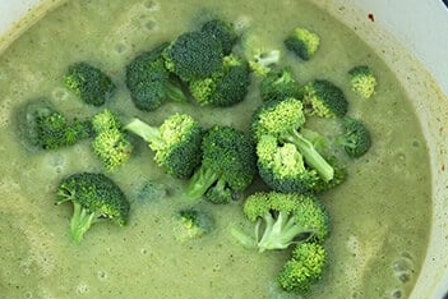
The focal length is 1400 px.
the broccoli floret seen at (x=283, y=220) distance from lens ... 705 millimetres
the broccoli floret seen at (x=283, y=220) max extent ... 50 millimetres
